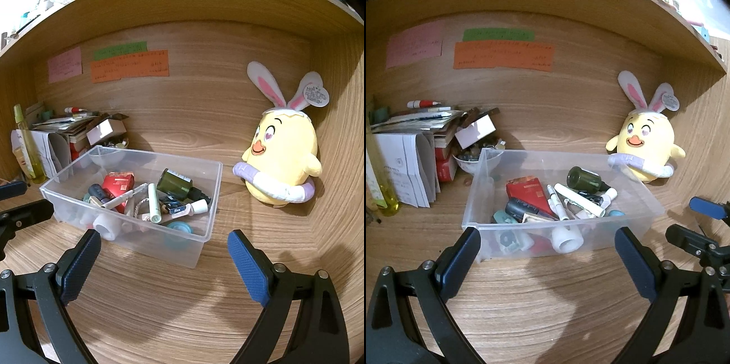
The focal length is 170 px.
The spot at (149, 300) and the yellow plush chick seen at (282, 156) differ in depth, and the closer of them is the spot at (149, 300).
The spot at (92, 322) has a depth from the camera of 13 cm.
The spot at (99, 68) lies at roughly 33 cm from the camera.
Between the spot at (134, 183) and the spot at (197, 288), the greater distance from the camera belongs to the spot at (134, 183).
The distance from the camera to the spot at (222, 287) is 18 cm.
